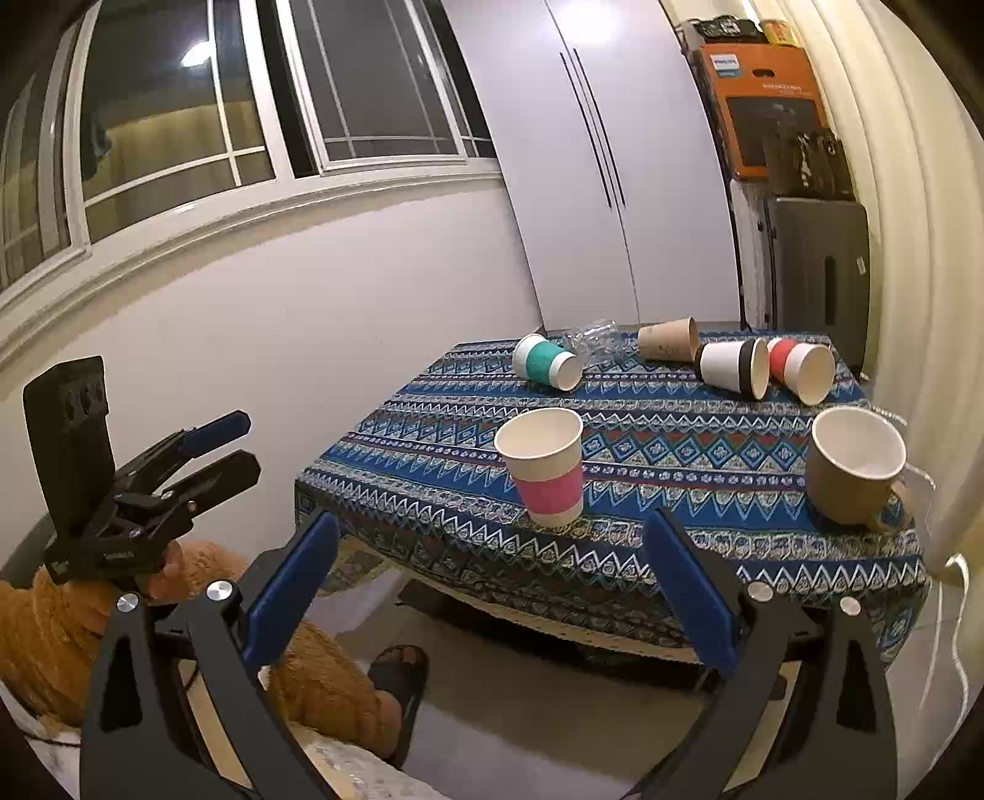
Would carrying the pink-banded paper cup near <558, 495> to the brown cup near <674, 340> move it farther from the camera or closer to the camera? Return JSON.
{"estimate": "farther"}
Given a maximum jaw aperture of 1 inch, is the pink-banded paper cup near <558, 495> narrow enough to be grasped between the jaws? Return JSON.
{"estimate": false}
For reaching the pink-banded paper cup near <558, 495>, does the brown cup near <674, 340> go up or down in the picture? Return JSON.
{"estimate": "down"}
